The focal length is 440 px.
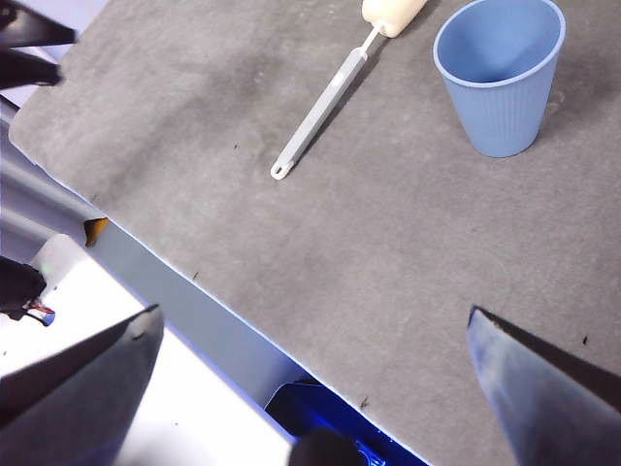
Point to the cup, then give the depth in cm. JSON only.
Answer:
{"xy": [500, 73], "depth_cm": 35.5}

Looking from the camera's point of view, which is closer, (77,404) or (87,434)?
(87,434)

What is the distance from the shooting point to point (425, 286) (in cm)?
35.6

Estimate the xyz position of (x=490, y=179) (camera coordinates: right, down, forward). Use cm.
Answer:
(14.6, -4.5, 37.2)

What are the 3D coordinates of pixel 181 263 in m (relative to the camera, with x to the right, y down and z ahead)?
(-0.145, 0.034, 0.467)

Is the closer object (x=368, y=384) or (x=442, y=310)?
(x=368, y=384)

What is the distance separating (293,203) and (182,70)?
11.84 inches

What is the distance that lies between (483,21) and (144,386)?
0.334 metres

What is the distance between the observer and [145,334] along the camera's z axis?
0.098 meters

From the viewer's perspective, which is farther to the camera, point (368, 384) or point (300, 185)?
point (300, 185)

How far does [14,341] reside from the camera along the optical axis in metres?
0.516

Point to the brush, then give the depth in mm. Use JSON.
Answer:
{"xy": [320, 112], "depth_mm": 452}

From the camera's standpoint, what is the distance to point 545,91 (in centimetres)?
30.6

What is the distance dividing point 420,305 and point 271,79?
332 millimetres

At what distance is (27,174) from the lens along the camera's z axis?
1.350m

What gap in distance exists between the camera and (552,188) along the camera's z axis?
0.348 meters

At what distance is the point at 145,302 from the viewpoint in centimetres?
47.4

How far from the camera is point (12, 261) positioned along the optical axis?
1.639ft

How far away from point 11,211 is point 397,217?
1.338m
